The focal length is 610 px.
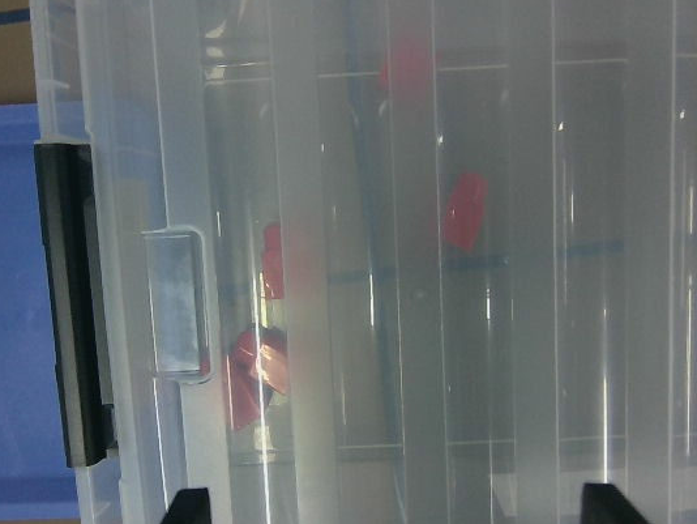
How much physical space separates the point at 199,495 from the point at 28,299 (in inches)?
16.97

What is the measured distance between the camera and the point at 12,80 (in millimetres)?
487

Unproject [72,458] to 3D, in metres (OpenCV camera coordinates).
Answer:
(-0.151, 0.107, 0.327)

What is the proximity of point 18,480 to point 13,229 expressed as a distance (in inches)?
8.41

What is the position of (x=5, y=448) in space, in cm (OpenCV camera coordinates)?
(-29.3, 16.0, 51.0)

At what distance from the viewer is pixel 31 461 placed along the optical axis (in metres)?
0.51

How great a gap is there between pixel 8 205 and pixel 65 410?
0.798 feet

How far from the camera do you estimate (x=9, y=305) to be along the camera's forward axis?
0.50 meters

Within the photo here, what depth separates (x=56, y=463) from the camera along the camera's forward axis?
510mm

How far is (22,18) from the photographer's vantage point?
484 millimetres

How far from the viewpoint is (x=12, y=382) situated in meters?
0.51

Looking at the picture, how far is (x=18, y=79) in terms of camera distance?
1.596ft

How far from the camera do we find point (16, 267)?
498 mm

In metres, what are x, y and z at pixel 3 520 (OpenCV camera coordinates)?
(-0.298, 0.223, 0.513)

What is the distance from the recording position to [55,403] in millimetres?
506
